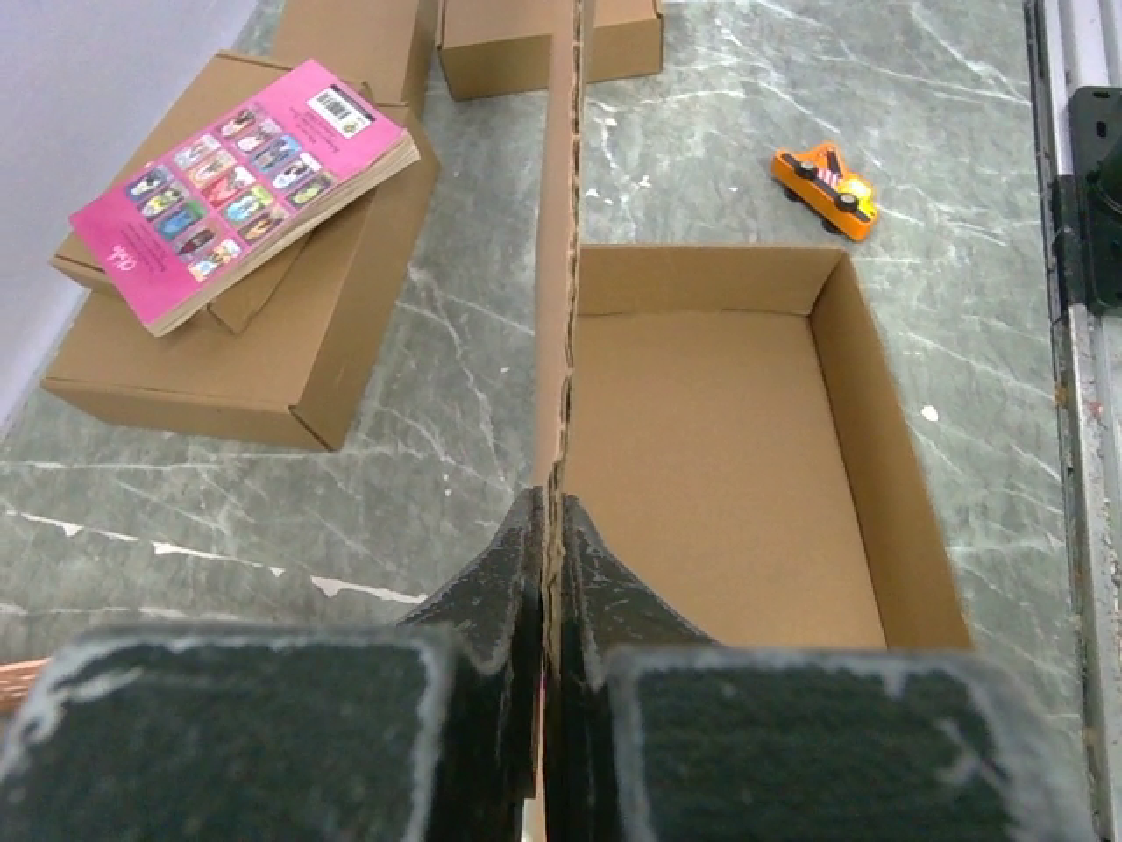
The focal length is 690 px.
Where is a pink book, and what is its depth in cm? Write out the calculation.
Pixel: (248, 185)
Opposite edges: (113, 279), (366, 102)
Span in the image = √((366 - 113)² + (279 - 102)²) = 309 px
Actual span ≈ 19.5 cm
Depth = focal length × actual span / span in the image = 690 × 19.5 / 309 = 43.5 cm
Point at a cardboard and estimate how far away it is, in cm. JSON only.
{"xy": [379, 42], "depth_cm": 58.0}
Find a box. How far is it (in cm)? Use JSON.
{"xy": [493, 44], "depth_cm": 54.5}
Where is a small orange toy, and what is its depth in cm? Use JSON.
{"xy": [816, 179], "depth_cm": 48.3}
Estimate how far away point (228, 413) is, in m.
0.42
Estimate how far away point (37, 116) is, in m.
0.51
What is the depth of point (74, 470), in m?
0.48
